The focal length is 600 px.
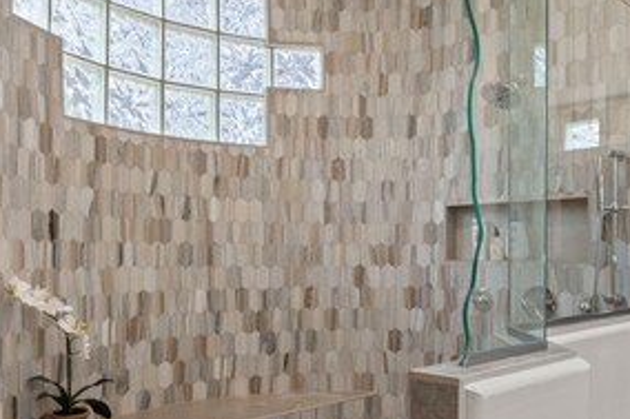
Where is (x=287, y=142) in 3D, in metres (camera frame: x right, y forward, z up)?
(-0.16, 3.56, 0.38)

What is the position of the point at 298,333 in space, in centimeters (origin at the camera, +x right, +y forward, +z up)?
(-10, 350, -74)

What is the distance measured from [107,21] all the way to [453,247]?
7.14 ft

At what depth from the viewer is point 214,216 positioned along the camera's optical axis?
129 inches

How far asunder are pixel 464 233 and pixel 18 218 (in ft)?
7.42

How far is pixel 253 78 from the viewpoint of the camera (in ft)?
11.5

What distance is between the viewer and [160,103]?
317 centimetres

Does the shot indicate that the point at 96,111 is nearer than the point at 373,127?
Yes

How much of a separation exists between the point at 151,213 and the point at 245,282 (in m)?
0.66

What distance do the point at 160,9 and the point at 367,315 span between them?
2.03 m

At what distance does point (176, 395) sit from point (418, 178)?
6.03 ft

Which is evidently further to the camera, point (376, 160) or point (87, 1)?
point (376, 160)

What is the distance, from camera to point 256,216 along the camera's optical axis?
343cm

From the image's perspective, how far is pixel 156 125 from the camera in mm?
3137

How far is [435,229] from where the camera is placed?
351 cm

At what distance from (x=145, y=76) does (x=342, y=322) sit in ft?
5.74

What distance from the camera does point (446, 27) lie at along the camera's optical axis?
359 cm

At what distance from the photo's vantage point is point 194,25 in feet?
11.0

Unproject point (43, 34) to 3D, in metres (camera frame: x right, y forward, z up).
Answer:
(-1.16, 2.64, 0.74)

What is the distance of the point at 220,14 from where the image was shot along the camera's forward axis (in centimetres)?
345

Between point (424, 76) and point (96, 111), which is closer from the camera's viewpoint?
point (96, 111)
